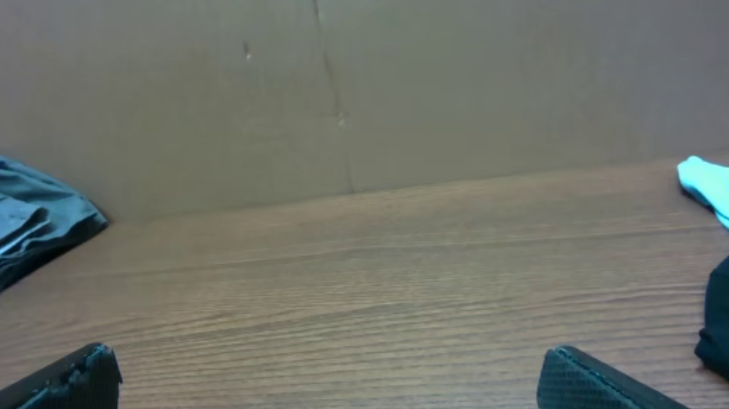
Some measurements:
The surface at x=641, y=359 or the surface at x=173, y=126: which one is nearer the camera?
surface at x=641, y=359
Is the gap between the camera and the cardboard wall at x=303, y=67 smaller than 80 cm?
yes
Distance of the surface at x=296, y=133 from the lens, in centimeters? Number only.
62.1
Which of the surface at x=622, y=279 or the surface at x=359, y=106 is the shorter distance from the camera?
surface at x=622, y=279
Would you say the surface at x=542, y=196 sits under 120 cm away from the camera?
yes
